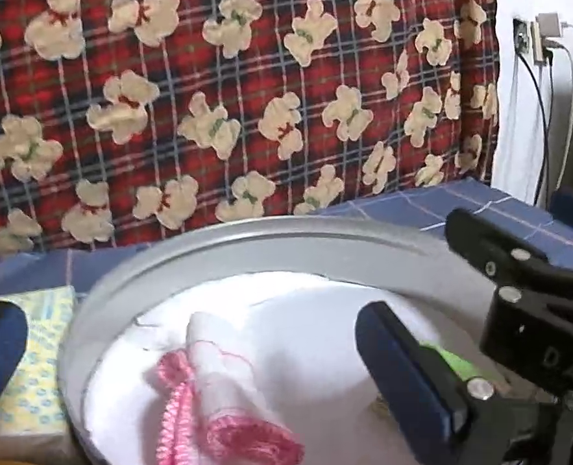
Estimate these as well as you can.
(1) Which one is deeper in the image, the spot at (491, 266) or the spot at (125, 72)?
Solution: The spot at (125, 72) sits farther back.
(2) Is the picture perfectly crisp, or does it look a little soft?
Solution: The picture looks a little soft, with fine details slightly blurred.
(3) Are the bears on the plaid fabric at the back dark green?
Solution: No, the bears on the plaid fabric are beige.
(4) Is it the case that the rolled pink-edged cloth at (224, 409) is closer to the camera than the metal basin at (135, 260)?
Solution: Yes
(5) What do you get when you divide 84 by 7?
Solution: Dividing 84 by 7 gives 12.
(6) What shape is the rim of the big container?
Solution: Rounded, like a circle or oval
